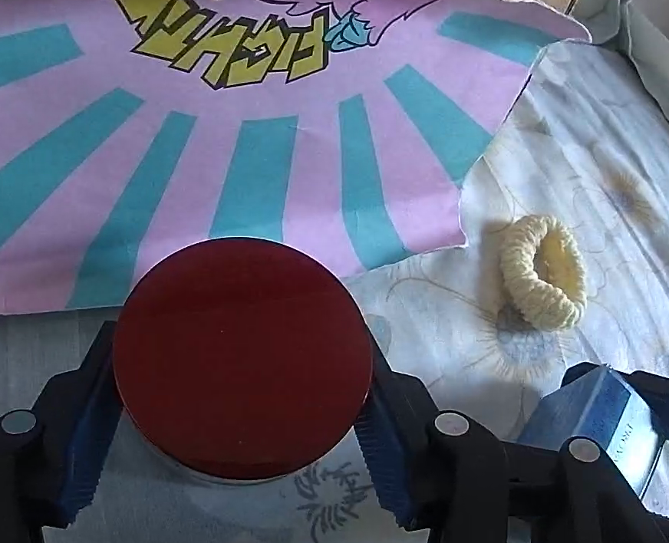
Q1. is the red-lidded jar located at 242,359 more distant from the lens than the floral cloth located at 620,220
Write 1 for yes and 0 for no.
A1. 0

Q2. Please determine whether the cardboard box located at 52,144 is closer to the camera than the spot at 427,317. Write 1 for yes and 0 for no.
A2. 1

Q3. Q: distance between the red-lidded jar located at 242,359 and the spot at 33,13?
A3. Roughly 7.7 cm

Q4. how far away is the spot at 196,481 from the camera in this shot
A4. Roughly 12.2 cm

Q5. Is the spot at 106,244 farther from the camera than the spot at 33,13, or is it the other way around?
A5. The spot at 106,244

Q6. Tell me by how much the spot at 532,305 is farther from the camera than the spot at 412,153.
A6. Roughly 3.7 cm

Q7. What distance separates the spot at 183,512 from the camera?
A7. Roughly 11.6 cm

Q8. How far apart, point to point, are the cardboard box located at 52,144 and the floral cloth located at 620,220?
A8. Roughly 26.5 cm

